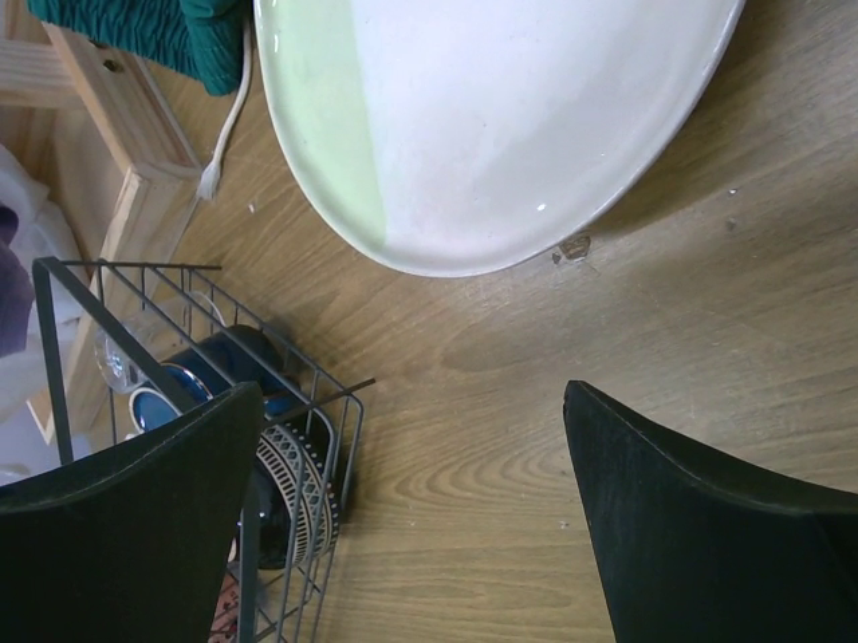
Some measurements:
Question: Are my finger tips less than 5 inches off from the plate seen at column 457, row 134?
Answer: Yes.

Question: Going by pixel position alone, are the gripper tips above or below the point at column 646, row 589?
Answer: Above.

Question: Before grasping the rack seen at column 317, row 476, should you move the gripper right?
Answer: No.

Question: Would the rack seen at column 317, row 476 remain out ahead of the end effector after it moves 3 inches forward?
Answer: No.

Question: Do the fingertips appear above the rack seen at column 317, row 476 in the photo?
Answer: Yes.

